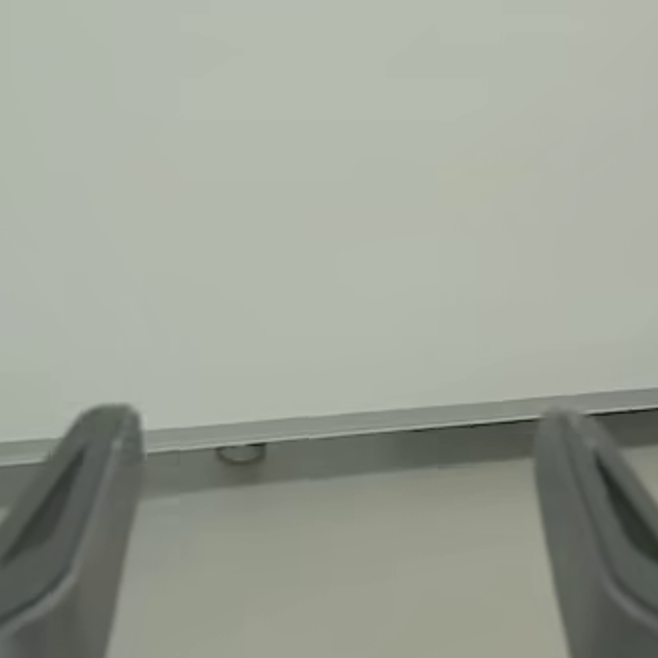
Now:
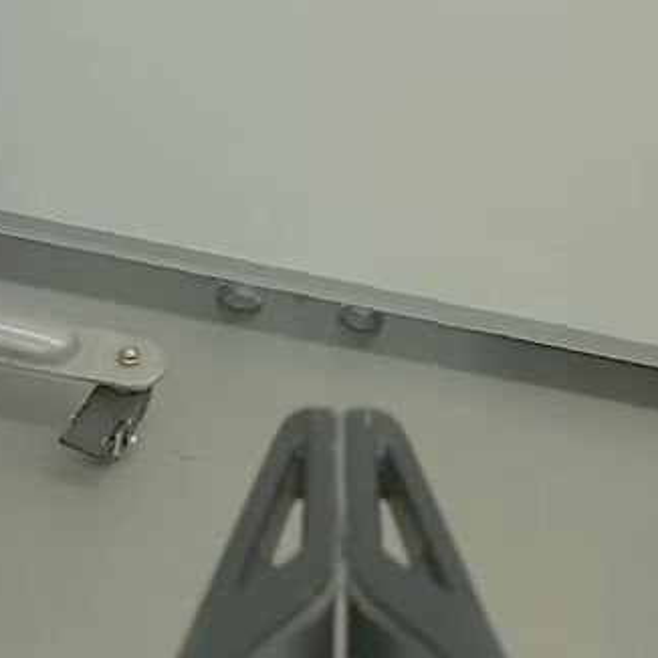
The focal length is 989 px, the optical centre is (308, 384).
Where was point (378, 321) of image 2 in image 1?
[260, 451]
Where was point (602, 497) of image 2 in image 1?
[534, 570]
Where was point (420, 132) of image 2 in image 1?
[230, 258]
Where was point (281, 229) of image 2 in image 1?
[117, 392]
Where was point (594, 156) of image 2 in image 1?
[418, 232]
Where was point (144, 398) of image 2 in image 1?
hidden
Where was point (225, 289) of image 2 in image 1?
hidden
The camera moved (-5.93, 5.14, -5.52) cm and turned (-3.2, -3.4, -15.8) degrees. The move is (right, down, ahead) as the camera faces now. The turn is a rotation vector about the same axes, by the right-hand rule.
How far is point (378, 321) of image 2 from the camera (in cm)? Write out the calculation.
In image 1: (260, 451)
Lens distortion: small
Corrected for the turn = (260, 451) rotated by (3.2, 3.4, 15.8) degrees = (309, 389)
Shift in x = 309 - 378 = -69 px
Pixels from centre = 309 - 308 = 1 px
Depth = (focal length * move right - pixels from centre * move ahead) / shift = (989 * (-5.93) - 1 * (-5.52)) / (-69) = (-5864.77 - (-5.52)) / (-69) = -5859.25 / (-69) = 84.9 cm
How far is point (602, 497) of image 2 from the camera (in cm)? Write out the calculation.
In image 1: (534, 570)
Lens distortion: small
Corrected for the turn = (534, 570) rotated by (3.2, 3.4, 15.8) degrees = (541, 579)
Shift in y = 579 - 497 = 82 px
Pixels from centre = 579 - 384 = 195 px
Depth = (focal length * move down - pixels from centre * move ahead) / shift = (989 * 5.14 - 195 * (-5.52)) / 82 = (5083.46 - (-1076.4)) / 82 = 6159.86 / 82 = 75.1 cm
